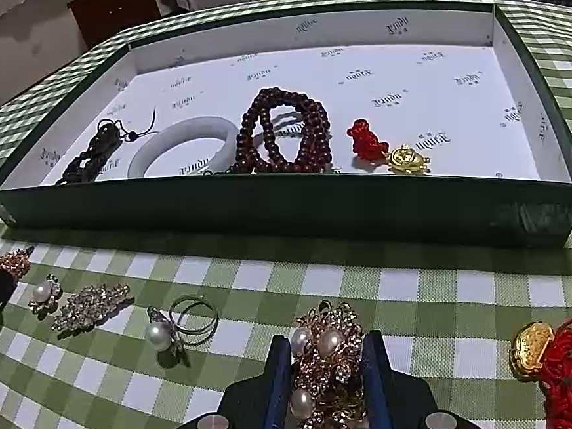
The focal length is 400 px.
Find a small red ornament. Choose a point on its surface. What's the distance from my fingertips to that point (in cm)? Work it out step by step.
Where the fingertips would meet: at (330, 358), depth ≈ 12.9 cm
Small red ornament: at (367, 147), depth ≈ 18.5 cm
Forward = object depth − fingertip depth = 18.5 − 12.9 = 5.6 cm
Right of the fingertips ≈ 1.8 cm
Down from the fingertips ≈ -8.4 cm
Distance = √(forward² + right² + down²) = √(5.6² + 1.8² + (-8.4)²) = 10.3 cm
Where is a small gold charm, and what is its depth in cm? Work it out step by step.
Pixel: (404, 159)
Edge pixels: (386, 156), (428, 162)
Size in the image = √((428 − 386)² + (162 − 156)²) = 42 px
True size ≈ 2.0 cm
Distance from the camera = focal length × true size / size in the image = 400 × 2.0 / 42 = 19.0 cm
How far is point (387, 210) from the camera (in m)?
0.145
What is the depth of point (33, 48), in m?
1.745
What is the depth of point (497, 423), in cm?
10.9
